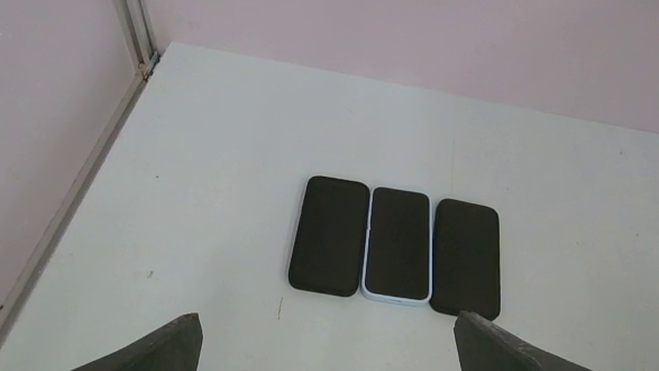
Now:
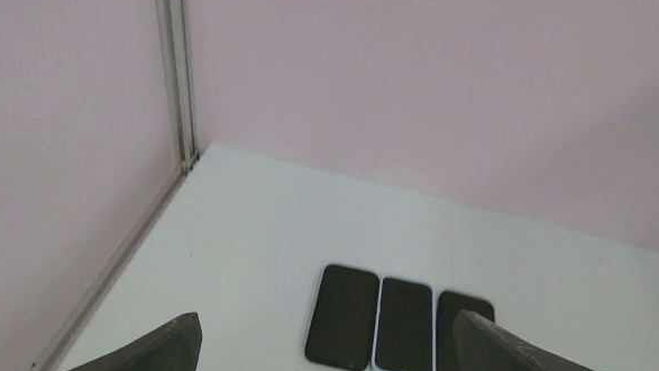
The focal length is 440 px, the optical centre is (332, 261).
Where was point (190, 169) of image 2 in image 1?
[150, 74]
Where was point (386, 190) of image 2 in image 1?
[377, 86]
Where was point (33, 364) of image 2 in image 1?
[0, 307]
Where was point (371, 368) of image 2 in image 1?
[361, 291]
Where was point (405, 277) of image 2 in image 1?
[399, 186]
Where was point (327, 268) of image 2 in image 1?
[310, 180]
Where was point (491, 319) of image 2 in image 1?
[494, 230]
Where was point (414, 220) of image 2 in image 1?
[410, 120]
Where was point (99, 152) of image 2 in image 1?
[28, 60]
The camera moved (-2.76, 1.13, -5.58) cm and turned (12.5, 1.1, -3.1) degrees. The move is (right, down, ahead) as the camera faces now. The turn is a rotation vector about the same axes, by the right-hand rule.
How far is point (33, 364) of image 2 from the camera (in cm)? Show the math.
Same point in image 1: (0, 307)
Lens distortion: small
Corrected for the turn = (0, 307) rotated by (-12.5, -1.1, 3.1) degrees = (-33, 390)
Parallax in x = -33 − 33 = -66 px
Pixels from centre = -33 − 332 = -365 px
Depth = (focal length × move right − pixels from centre × move ahead) ÷ parallax = (440 × (-2.76) − (-365) × (-5.58)) ÷ (-66) = (-1214.4 − 2036.7) ÷ (-66) = -3251.1 ÷ (-66) = 49.3 cm
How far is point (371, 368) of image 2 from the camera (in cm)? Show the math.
Same point in image 1: (361, 291)
Lens distortion: small
Corrected for the turn = (361, 291) rotated by (-12.5, -1.1, 3.1) degrees = (349, 392)
Parallax in y = 392 − 368 = 24 px
Pixels from centre = 392 − 261 = 131 px
Depth = (focal length × move down − pixels from centre × move ahead) ÷ parallax = (440 × 1.13 − 131 × (-5.58)) ÷ 24 = (497.2 − (-730.98)) ÷ 24 = 1228.18 ÷ 24 = 51.2 cm
